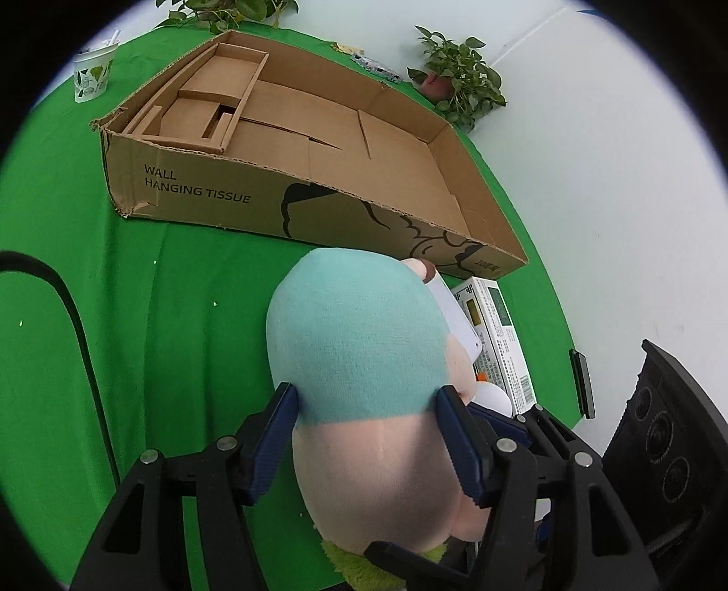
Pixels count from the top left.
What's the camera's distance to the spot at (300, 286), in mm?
Approximately 130 millimeters.
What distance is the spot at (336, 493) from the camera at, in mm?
The depth is 97 millimeters.
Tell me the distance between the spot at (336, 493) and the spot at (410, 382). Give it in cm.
They're about 5.6 centimeters apart.
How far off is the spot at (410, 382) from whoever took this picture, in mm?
Looks like 111 millimeters.
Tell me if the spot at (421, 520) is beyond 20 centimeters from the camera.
no
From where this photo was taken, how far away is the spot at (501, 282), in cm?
Its depth is about 42.5 centimeters.
